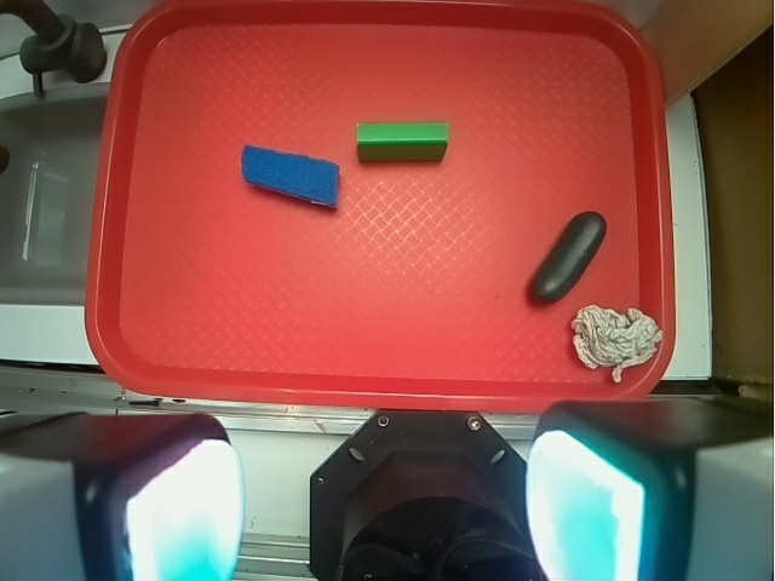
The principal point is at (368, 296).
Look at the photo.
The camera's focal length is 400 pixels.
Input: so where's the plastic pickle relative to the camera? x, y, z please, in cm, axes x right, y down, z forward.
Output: (13.3, -2.6, 26.2)
